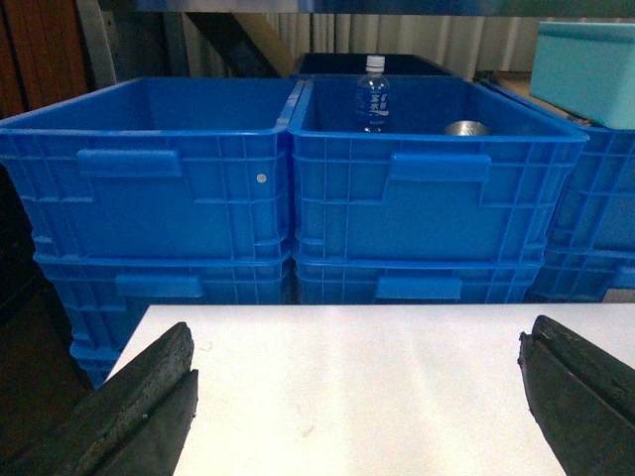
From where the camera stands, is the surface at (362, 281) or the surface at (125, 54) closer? The surface at (362, 281)
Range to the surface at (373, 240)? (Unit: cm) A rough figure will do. Roughly 47 centimeters
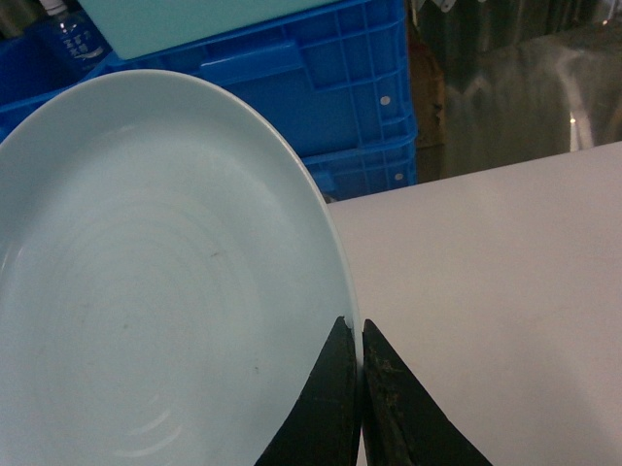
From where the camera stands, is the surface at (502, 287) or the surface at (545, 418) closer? The surface at (545, 418)
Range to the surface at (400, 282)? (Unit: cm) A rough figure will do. Roughly 38 centimeters
